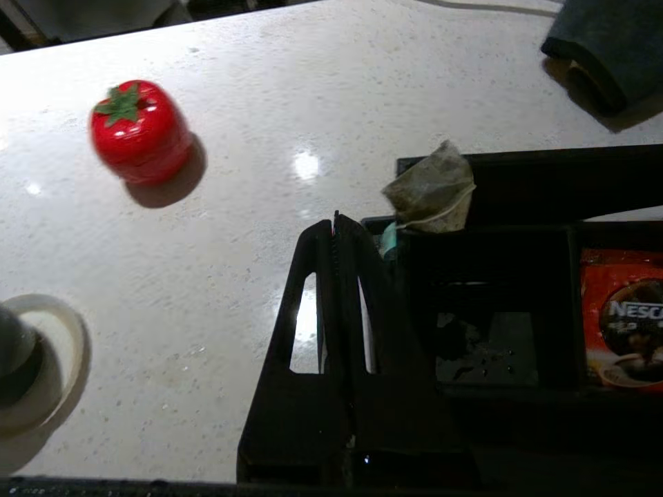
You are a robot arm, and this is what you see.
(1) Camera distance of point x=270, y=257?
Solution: 32.7 centimeters.
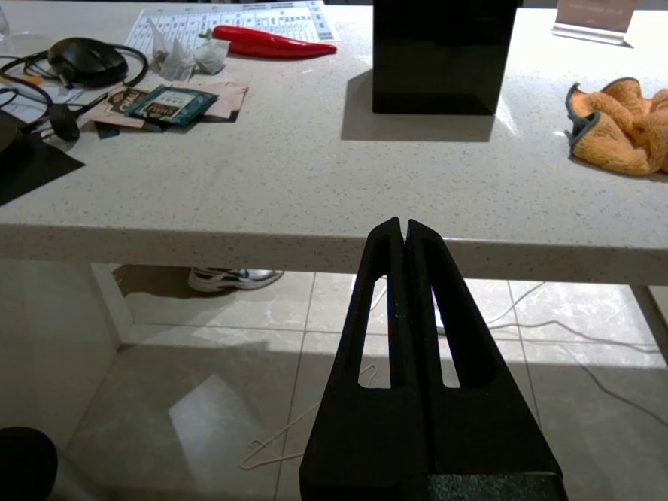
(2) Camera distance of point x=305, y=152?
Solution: 48.0 centimeters.
